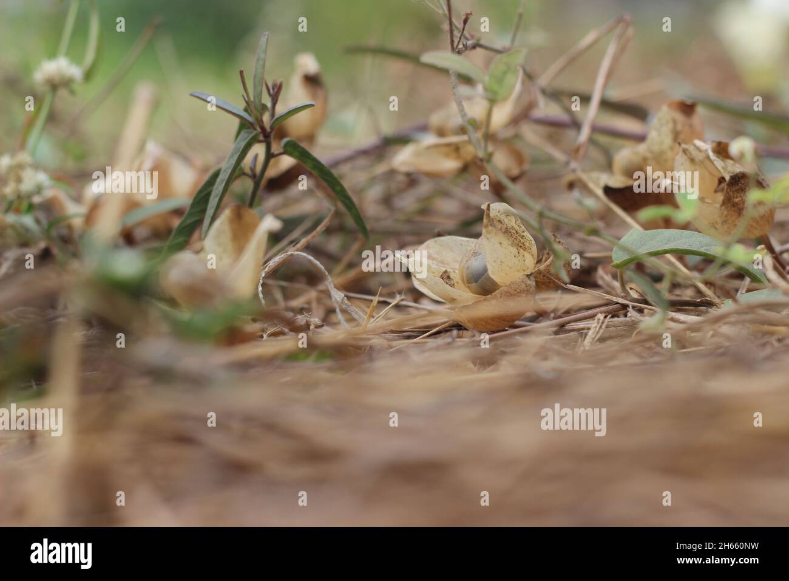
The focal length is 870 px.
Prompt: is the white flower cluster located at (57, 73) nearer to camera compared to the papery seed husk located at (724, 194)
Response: nope

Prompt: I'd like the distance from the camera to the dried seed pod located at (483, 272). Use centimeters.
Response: 15.3 centimeters

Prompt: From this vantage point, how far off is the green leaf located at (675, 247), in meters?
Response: 0.145 meters

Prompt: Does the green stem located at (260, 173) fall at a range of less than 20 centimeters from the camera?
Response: yep

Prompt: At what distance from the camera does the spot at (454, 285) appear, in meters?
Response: 0.157 meters

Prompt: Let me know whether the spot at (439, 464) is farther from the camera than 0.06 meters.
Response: yep

